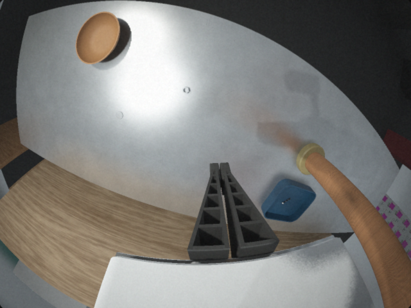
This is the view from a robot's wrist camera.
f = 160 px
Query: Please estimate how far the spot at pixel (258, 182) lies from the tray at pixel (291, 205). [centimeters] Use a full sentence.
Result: The distance separating the spot at pixel (258, 182) and the tray at pixel (291, 205) is roughly 17.4 centimeters.
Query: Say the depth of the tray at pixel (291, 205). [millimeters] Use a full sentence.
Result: The tray at pixel (291, 205) sits 448 millimeters from the camera.
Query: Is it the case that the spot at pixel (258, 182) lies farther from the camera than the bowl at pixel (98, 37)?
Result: Yep.
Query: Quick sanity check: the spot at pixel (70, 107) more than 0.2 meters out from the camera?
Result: Yep.
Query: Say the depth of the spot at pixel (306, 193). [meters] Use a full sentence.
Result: From the lens, the spot at pixel (306, 193) is about 0.428 meters away.
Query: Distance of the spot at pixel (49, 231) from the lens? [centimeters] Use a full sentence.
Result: The distance from the camera to the spot at pixel (49, 231) is 30.9 centimeters.
